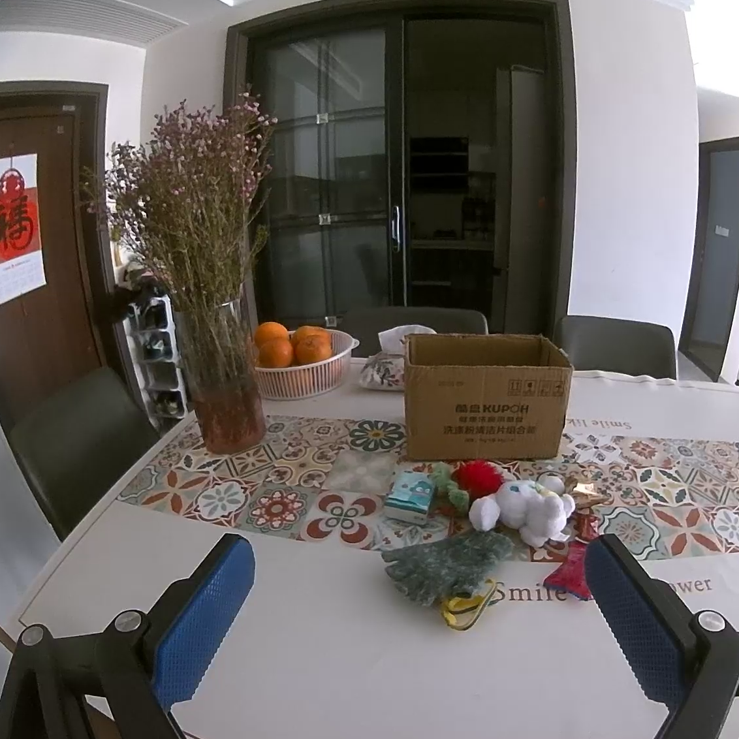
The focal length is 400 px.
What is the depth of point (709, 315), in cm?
287.5
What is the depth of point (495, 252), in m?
1.786
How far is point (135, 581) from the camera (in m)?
0.374
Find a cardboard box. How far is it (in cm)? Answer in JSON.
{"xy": [480, 395], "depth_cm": 54.1}
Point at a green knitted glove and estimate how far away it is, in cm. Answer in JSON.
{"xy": [429, 572], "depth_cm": 37.4}
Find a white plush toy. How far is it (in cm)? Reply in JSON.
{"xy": [534, 508], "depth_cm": 42.8}
